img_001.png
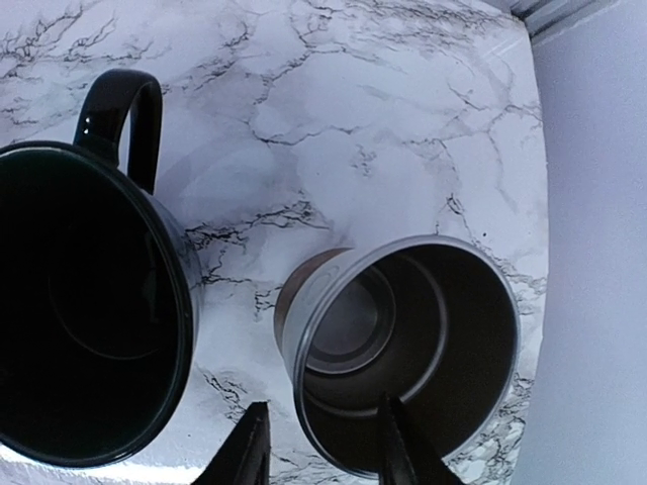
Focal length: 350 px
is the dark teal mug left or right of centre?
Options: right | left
left
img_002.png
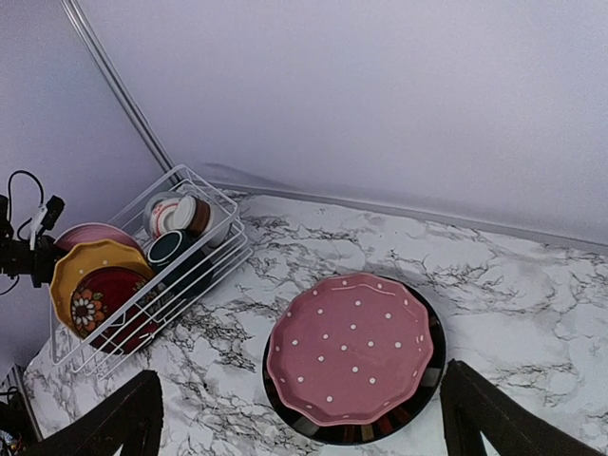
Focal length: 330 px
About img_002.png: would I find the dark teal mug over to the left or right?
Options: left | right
left
